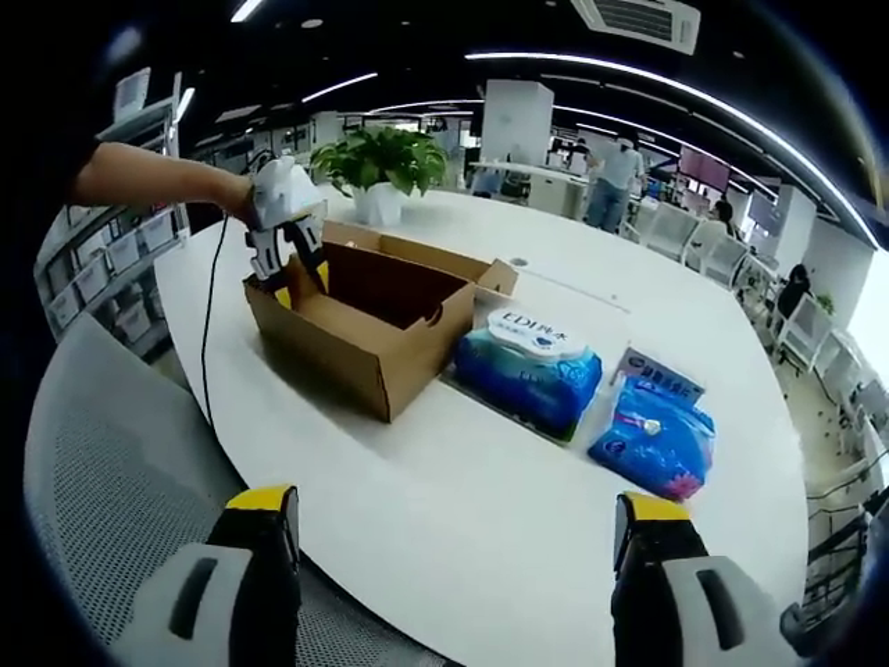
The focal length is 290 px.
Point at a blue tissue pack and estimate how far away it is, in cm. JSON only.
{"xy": [525, 367], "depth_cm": 27.3}
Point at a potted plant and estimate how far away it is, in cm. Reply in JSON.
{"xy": [384, 163], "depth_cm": 62.3}
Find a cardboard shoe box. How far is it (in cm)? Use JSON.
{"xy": [381, 334], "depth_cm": 38.2}
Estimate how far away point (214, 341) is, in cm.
35.7
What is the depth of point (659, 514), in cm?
7.5
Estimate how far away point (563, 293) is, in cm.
50.4
